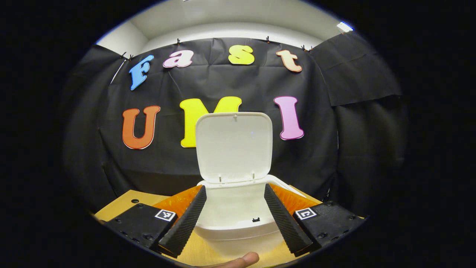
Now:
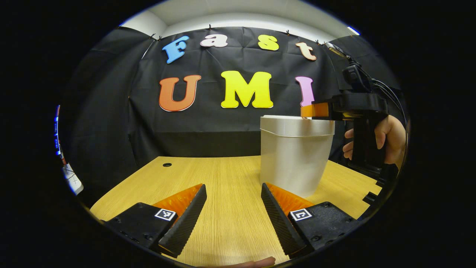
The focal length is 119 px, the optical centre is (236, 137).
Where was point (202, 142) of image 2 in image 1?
[164, 184]
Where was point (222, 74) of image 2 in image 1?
[181, 104]
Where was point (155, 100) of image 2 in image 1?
[119, 134]
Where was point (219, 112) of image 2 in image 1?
[179, 152]
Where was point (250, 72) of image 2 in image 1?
[214, 98]
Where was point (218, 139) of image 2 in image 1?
[179, 181]
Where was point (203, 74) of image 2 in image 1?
[163, 104]
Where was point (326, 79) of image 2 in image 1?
[315, 95]
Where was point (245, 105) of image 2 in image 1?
hidden
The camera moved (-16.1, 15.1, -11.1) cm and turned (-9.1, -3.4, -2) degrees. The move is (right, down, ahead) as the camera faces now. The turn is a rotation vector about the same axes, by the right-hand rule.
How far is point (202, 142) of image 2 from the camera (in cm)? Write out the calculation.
In image 1: (164, 184)
Lens distortion: too large to triangulate
Estimated depth ≈ 67.8 cm
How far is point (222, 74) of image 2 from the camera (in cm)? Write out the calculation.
In image 1: (181, 104)
Lens distortion: too large to triangulate
Estimated depth ≈ 65.6 cm
